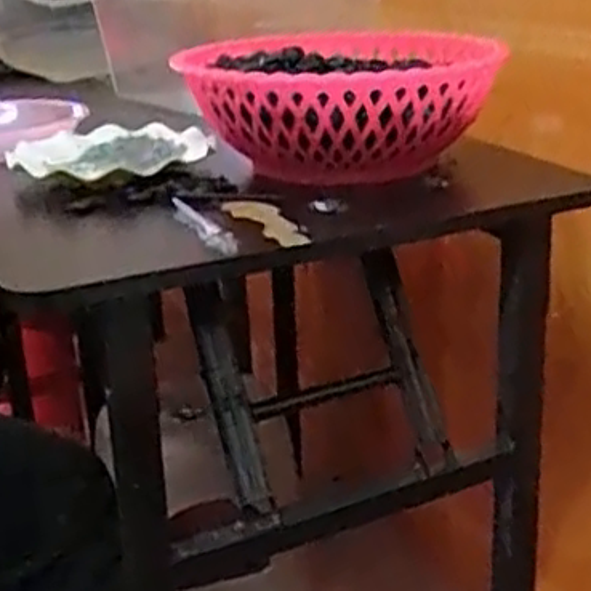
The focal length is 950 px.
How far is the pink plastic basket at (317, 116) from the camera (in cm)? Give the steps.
Edge pixels: (169, 65), (503, 65)
Actual size ≈ 31.4 cm
Size in pixels = 503 - 169 = 334 px
Depth = focal length · actual size / size in pixels = 950 · 31.4 / 334 = 89.3 cm
